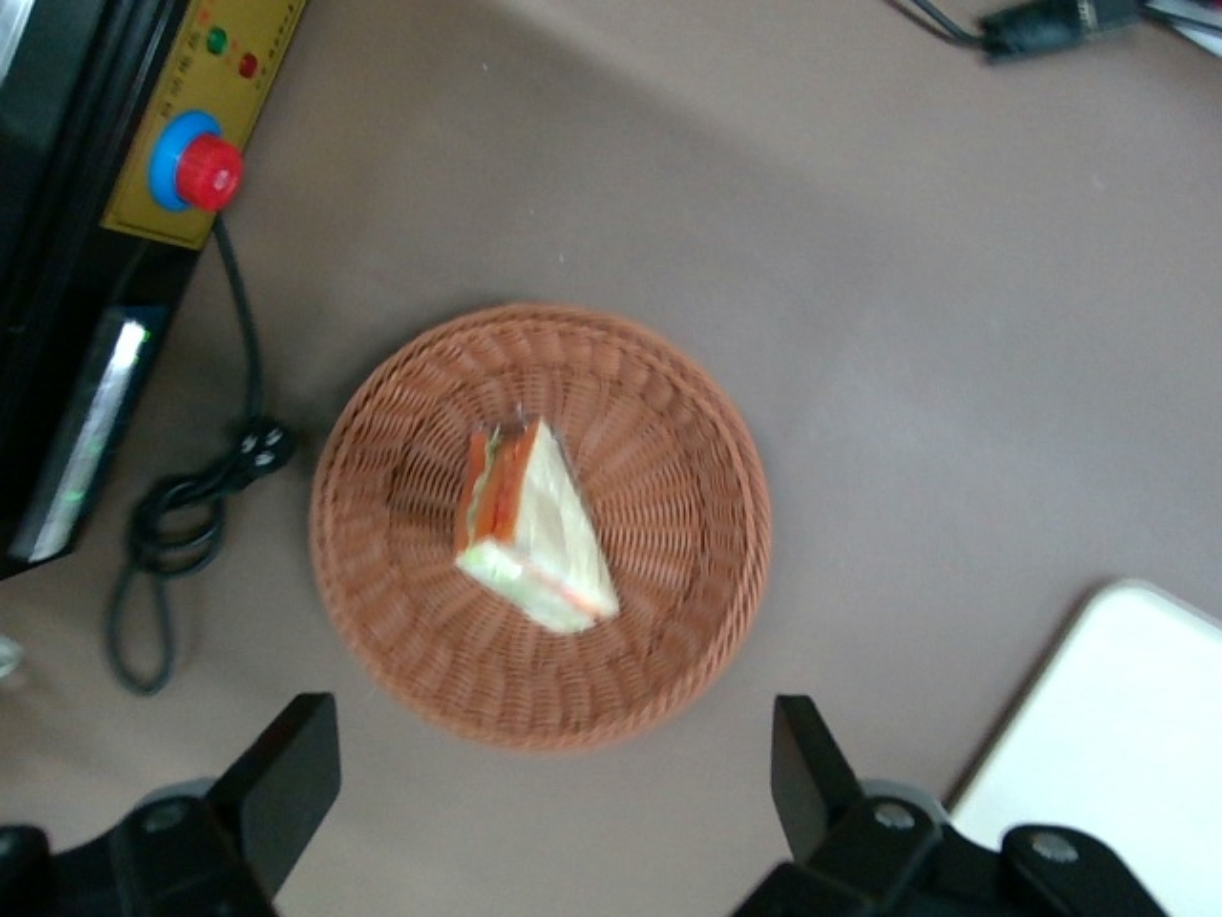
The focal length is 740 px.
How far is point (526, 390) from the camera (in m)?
0.492
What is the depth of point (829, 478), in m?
0.524
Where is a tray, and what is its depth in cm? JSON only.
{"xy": [1127, 746], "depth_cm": 56.1}
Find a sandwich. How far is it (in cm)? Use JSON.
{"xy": [529, 533], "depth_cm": 40.4}
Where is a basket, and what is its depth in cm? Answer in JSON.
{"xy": [707, 610], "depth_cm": 49.9}
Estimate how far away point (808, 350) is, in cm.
50.8
